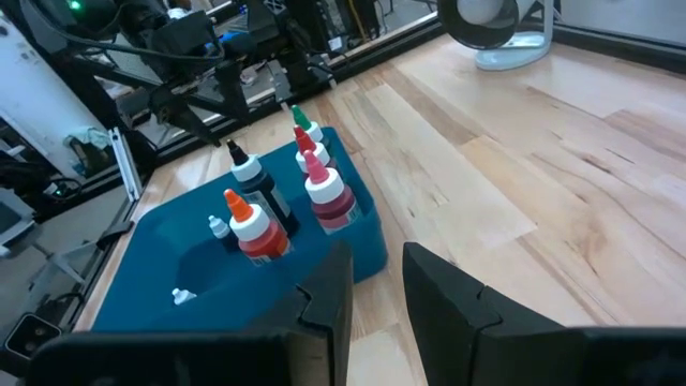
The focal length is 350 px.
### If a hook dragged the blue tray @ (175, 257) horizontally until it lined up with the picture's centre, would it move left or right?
right

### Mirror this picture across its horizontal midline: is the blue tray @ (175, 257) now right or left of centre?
left

